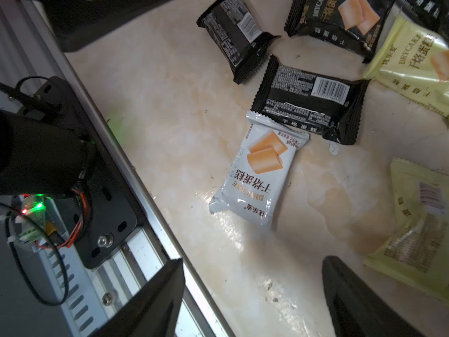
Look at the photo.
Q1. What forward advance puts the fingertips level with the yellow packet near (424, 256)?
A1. about 0.8 in

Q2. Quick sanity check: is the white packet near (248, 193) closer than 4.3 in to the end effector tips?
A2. yes

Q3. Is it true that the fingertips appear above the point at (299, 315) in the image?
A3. yes

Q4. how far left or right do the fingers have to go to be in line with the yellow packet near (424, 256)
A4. 4.3 in to the right

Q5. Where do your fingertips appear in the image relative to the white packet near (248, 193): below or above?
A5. below

